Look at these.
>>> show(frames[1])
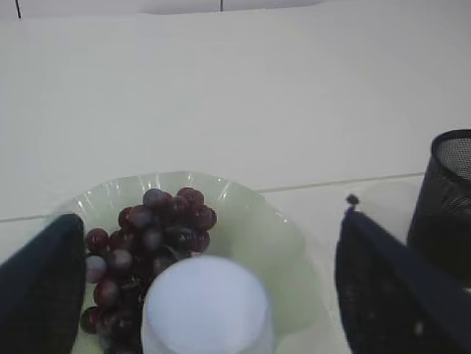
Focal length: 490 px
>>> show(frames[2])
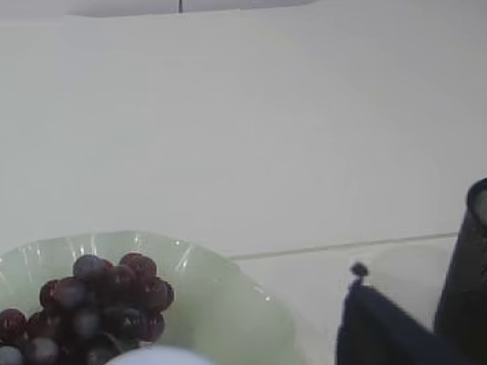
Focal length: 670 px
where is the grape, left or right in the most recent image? left
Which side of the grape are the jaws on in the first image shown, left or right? right
